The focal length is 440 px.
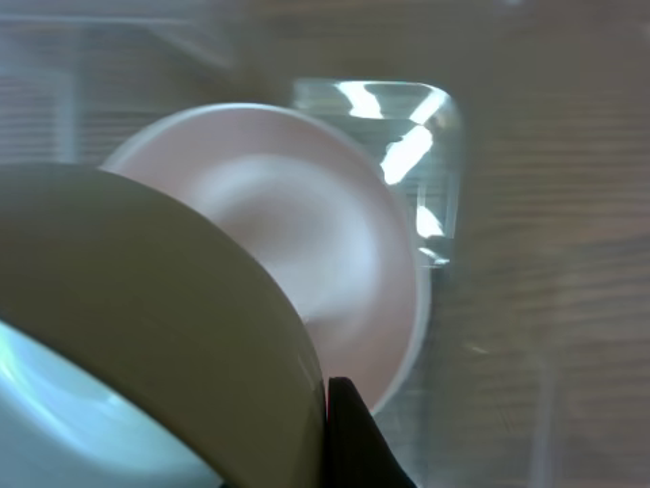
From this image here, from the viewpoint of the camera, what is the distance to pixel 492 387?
0.199 metres

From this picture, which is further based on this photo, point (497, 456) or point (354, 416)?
point (497, 456)

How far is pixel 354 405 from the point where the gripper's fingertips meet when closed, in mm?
20

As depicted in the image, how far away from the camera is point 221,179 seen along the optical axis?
0.594 feet

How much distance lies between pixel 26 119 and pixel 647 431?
0.313 metres

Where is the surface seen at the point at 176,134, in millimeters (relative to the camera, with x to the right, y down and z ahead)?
(-61, -45, 178)

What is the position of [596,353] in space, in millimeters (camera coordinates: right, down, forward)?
(119, 48, 195)

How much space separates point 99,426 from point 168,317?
72mm

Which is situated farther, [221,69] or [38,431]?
[221,69]

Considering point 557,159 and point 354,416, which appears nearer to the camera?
point 354,416

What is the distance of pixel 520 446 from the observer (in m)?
0.201

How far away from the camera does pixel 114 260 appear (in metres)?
0.065

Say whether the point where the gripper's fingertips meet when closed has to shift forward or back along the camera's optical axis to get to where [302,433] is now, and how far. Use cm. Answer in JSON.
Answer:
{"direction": "back", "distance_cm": 2.5}

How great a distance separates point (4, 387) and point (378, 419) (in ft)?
0.486

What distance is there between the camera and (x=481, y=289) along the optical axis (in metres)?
0.194

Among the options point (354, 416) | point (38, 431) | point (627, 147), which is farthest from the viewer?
point (627, 147)

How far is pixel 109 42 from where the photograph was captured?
0.189m

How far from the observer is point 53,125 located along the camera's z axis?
19.4cm

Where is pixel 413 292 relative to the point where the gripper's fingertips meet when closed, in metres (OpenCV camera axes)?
(0.040, -0.014, 0.092)

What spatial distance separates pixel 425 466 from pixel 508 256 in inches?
4.10

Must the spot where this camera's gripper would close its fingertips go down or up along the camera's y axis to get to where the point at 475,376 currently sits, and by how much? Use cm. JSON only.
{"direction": "down", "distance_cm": 2.5}

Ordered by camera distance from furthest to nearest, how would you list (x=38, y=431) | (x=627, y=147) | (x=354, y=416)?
(x=627, y=147)
(x=38, y=431)
(x=354, y=416)

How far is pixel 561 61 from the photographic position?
0.181 meters

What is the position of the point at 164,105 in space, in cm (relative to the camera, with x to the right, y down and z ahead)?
(-7.0, -6.1, 19.0)

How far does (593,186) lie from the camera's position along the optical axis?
0.186 m

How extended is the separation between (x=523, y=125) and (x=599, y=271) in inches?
2.80

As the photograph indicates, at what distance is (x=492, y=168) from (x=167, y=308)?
16.1cm
